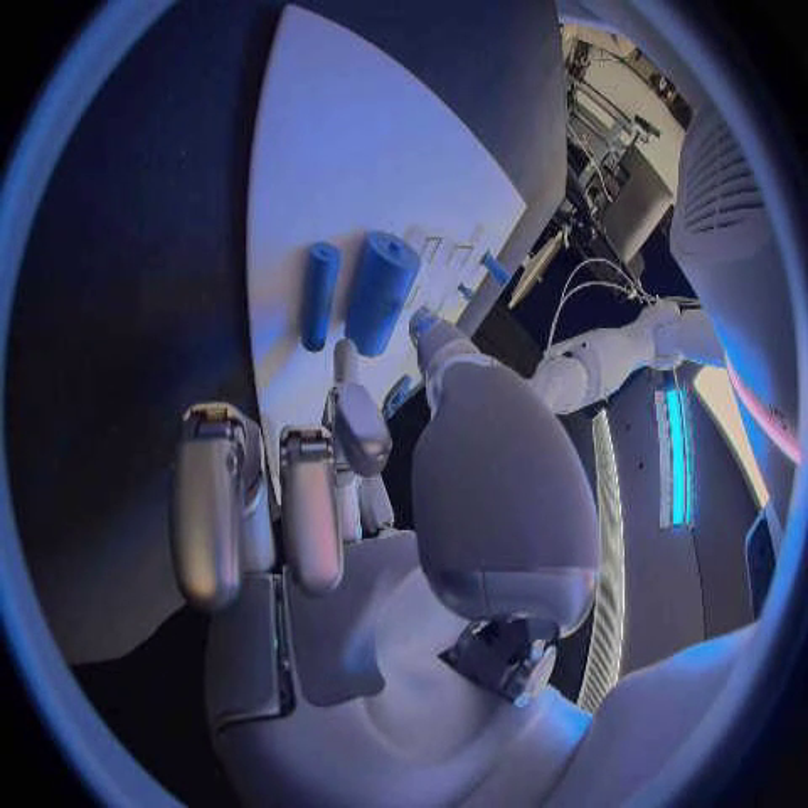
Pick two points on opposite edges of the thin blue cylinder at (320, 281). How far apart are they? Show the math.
True span: about 4.9 cm
Opposite edges: (314, 352), (324, 243)
Span in pixels = sqrt((324 - 314)^2 + (352 - 243)^2) = 109 px
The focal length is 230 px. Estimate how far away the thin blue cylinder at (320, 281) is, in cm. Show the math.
Depth = focal length * true span / span in pixels = 230 * 4.9 / 109 = 10.3 cm
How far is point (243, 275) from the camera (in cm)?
7.9
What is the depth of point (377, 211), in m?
0.108
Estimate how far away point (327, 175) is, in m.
0.074
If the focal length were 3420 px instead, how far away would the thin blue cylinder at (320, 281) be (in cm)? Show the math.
Depth = focal length * true span / span in pixels = 3420 * 4.9 / 109 = 153.7 cm
